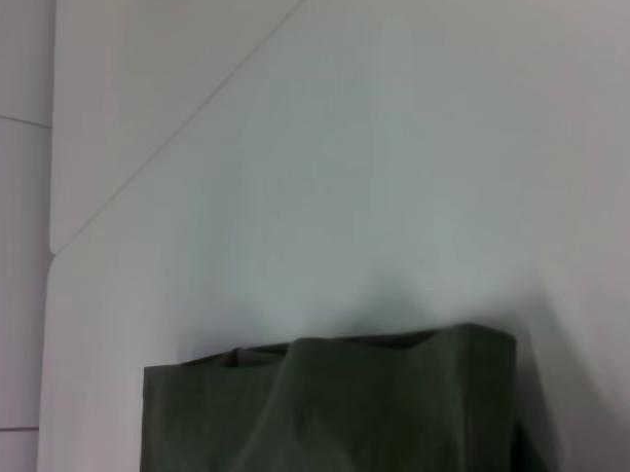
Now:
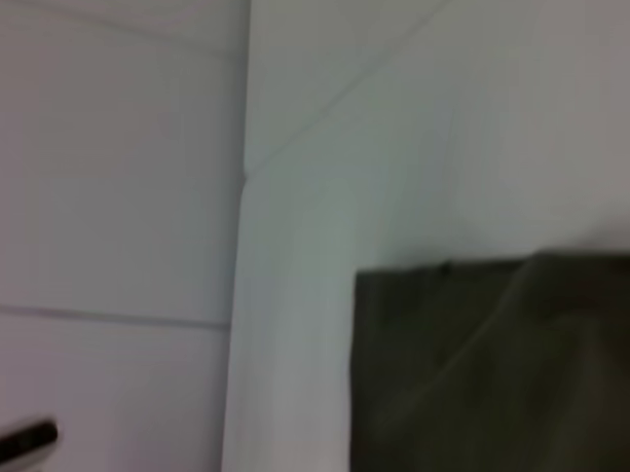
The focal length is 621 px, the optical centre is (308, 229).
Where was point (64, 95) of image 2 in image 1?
out of view
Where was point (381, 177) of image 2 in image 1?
[179, 259]
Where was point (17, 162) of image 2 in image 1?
out of view
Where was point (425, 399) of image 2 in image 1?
out of view
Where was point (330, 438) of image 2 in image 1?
out of view
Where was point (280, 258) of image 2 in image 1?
[86, 348]
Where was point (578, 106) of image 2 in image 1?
[338, 192]
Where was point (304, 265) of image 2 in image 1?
[109, 355]
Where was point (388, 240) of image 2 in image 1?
[187, 325]
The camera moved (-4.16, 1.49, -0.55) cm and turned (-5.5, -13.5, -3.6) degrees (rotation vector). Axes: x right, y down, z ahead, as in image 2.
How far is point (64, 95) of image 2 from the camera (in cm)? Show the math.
Match in image 1: out of view, so can't triangulate
Depth ≈ 78.8 cm
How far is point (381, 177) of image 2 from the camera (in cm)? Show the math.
Match in image 1: (179, 259)
Lens distortion: small
Without the rotation = (179, 259) rotated by (5.5, 13.5, 3.6) degrees = (327, 196)
Parallax in x = 327 - 381 = -54 px
Pixels from centre = 327 - 308 = 19 px
Depth = (focal length × move right - pixels from centre × move ahead) / parallax = (621 × (-4.16) - 19 × (-0.55)) / (-54) = (-2583.36 - (-10.45)) / (-54) = -2572.91 / (-54) = 47.6 cm
